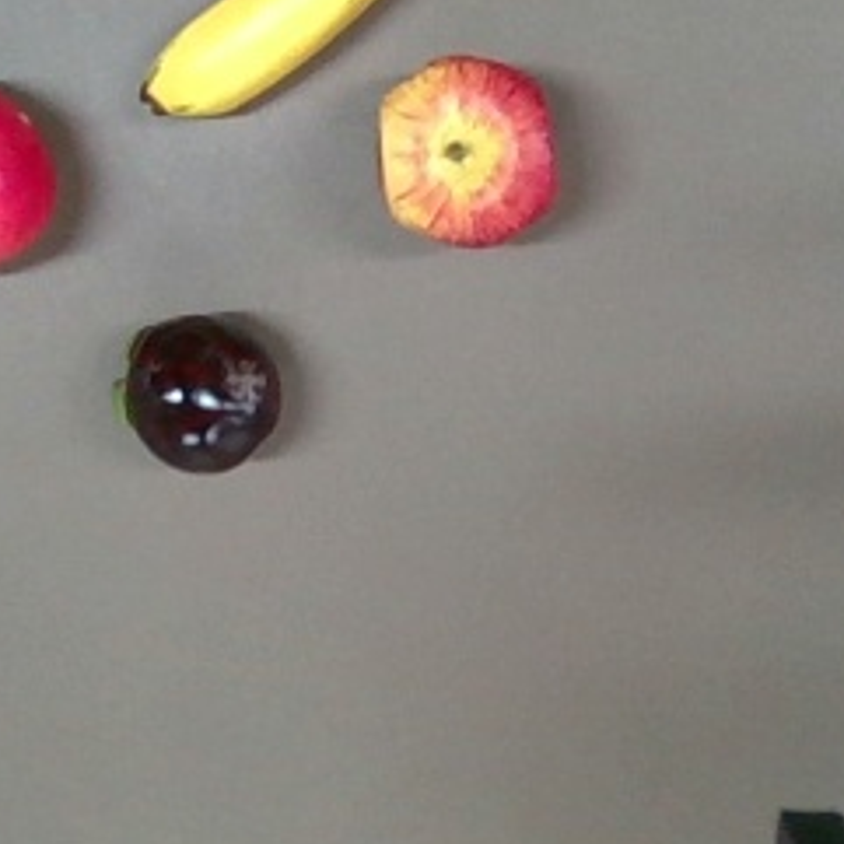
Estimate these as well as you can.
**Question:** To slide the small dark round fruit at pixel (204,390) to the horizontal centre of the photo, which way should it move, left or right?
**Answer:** right

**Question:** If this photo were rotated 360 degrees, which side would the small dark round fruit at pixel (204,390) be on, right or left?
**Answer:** left

